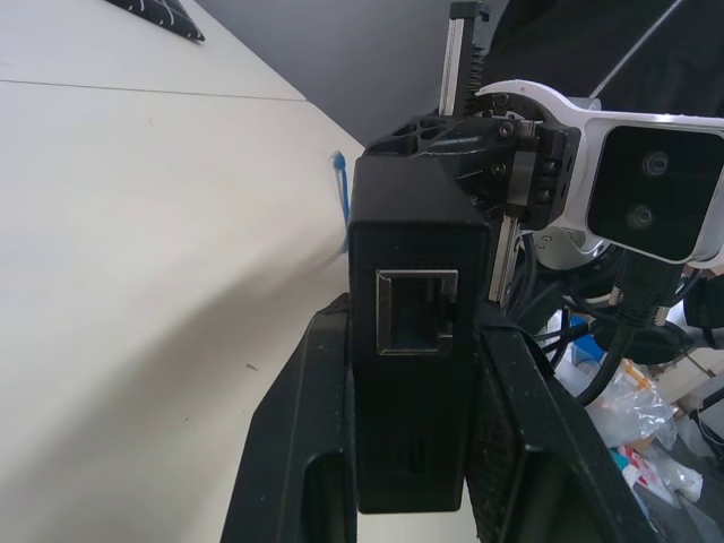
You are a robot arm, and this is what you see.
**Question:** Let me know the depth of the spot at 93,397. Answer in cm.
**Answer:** 15.7 cm

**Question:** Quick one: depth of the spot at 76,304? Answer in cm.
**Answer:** 17.9 cm

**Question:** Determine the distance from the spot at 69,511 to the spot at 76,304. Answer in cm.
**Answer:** 8.2 cm

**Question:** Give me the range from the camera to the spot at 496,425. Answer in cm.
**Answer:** 6.6 cm

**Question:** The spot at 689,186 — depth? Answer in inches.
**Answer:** 5.2 in

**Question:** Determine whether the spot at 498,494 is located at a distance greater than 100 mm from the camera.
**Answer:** No

